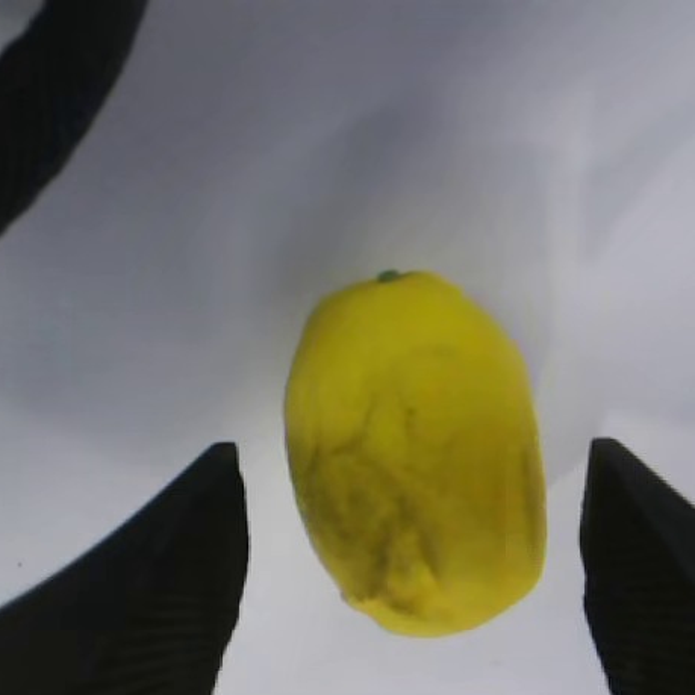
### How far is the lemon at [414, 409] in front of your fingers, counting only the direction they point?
0.9 centimetres forward.

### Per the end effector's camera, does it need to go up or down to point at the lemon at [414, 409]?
That's a move up.

